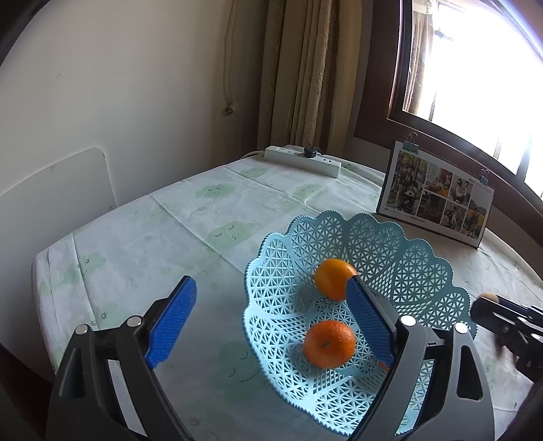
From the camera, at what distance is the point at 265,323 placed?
13.5 centimetres

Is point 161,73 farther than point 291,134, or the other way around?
point 291,134

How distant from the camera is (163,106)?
49.9 cm

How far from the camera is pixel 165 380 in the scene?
0.356ft

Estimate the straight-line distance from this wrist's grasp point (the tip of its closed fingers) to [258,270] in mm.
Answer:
26

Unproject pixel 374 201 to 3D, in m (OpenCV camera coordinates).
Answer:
(0.216, -0.043, 0.387)

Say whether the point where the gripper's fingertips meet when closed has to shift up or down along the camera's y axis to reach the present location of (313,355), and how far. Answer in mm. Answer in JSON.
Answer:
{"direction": "down", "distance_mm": 58}

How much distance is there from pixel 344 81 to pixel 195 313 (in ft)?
2.572

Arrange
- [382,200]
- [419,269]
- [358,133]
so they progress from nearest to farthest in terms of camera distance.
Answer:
[419,269]
[382,200]
[358,133]

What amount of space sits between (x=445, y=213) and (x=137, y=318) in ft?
1.546

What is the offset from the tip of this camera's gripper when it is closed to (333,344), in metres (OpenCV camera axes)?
(0.044, 0.049, -0.010)

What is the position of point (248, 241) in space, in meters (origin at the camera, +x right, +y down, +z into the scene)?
(-0.025, 0.022, 0.251)

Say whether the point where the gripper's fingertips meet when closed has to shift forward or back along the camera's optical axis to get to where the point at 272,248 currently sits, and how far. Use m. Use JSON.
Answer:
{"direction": "forward", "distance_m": 0.045}

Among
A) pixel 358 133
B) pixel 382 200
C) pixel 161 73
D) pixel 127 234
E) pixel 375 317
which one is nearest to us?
pixel 375 317

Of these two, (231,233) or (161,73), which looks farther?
(161,73)

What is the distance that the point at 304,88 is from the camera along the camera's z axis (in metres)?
0.623

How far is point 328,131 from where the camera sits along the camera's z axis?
715 mm

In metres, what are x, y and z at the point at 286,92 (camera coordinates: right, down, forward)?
(0.064, -0.490, 0.677)

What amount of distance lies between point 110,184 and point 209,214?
0.427 metres

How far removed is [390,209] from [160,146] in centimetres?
64.2

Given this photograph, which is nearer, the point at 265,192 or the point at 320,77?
the point at 265,192

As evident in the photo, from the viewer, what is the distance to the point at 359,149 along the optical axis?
2.524ft

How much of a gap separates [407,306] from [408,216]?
21.6cm

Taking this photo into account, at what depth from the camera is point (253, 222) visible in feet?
0.923

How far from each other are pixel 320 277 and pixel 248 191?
8.52 inches

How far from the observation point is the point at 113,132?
0.412 metres

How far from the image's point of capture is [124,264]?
191 millimetres
